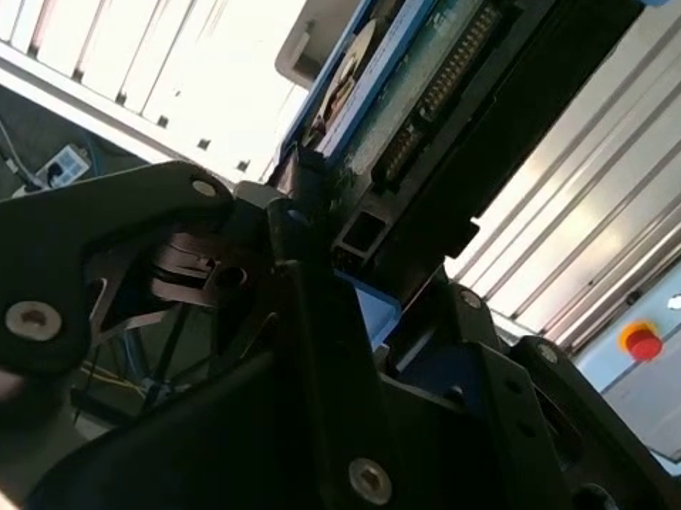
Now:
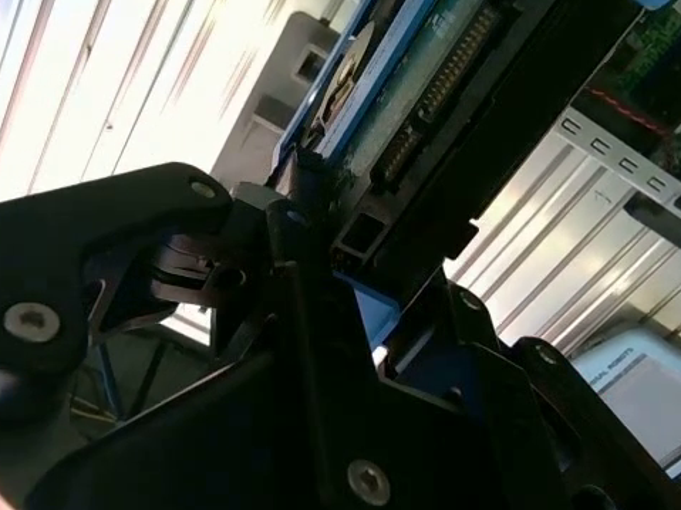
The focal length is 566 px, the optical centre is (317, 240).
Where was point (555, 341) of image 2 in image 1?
[676, 225]
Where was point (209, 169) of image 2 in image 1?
[301, 5]
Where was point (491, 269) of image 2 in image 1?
[613, 133]
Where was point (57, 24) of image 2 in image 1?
out of view
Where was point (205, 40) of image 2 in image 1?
out of view
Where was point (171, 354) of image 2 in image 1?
[194, 318]
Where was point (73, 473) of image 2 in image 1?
on the gripper
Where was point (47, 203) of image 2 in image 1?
on the gripper
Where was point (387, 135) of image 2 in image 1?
moved
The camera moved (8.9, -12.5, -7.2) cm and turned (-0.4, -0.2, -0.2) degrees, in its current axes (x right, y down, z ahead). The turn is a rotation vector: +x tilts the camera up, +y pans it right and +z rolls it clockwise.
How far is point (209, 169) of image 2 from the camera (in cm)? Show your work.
Match in image 1: (301, 5)
Lens distortion: small
Without the rotation = (301, 5) rotated by (0.4, 0.2, 0.2) degrees = (304, 0)
Parallax in y = 0 − 169 = -169 px
Pixels from centre = 0 − 240 = -240 px
Depth = (focal length × move down − pixels from centre × move ahead) / parallax = (566 × (-12.5) − (-240) × (-7.2)) / (-169) = (-7075 − 1728) / (-169) = -8803 / (-169) = 52.1 cm
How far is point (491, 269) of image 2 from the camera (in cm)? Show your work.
Match in image 1: (613, 133)
Lens distortion: small
Without the rotation = (613, 133) rotated by (0.4, 0.2, 0.2) degrees = (616, 130)
Parallax in y = 130 − 269 = -139 px
Pixels from centre = 130 − 240 = -110 px
Depth = (focal length × move down − pixels from centre × move ahead) / parallax = (566 × (-12.5) − (-110) × (-7.2)) / (-139) = (-7075 − 792) / (-139) = -7867 / (-139) = 56.6 cm
